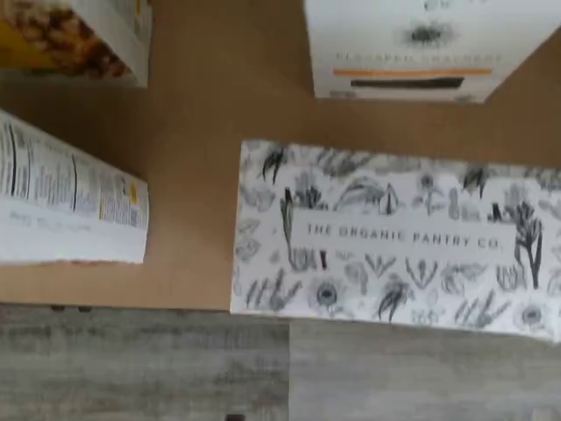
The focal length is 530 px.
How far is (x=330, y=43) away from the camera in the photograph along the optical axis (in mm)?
281

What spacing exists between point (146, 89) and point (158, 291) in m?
0.148

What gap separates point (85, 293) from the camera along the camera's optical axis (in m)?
0.381

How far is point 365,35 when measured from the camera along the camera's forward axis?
27.1cm

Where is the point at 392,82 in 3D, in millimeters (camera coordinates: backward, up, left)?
(-337, 87, -66)

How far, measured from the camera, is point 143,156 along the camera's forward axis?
0.385m

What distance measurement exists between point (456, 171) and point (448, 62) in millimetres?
140

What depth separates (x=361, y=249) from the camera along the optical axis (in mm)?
187

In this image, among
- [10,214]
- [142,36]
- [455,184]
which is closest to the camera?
[455,184]

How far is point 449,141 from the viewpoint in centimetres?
37.5

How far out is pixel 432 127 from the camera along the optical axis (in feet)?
1.235

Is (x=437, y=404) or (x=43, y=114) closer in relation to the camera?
(x=43, y=114)

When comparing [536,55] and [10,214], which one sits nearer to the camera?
[10,214]

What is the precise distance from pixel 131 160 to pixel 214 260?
94 millimetres

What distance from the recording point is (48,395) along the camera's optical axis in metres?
0.450

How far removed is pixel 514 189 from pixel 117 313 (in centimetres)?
36.2

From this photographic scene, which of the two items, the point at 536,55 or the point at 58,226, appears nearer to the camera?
the point at 58,226

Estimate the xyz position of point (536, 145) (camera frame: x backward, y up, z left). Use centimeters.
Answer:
(-37.1, 5.2, -17.3)

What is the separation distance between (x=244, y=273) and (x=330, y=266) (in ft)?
0.104

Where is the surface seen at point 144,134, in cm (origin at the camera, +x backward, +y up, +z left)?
(-38.7, 6.2, 10.5)

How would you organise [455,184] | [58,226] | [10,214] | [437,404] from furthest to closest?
1. [437,404]
2. [58,226]
3. [10,214]
4. [455,184]

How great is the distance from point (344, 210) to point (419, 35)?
129 millimetres

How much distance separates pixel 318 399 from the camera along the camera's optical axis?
1.432 ft
